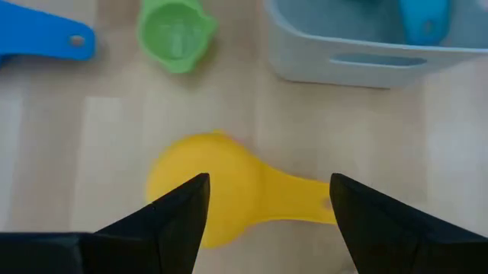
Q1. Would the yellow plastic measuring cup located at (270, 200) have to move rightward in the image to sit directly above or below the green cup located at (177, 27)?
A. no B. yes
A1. A

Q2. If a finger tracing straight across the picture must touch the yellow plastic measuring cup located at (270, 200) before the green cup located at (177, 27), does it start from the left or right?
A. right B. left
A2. A

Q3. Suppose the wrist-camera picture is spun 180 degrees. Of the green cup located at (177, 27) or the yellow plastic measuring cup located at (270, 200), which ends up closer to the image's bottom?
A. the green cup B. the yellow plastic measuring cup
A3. A

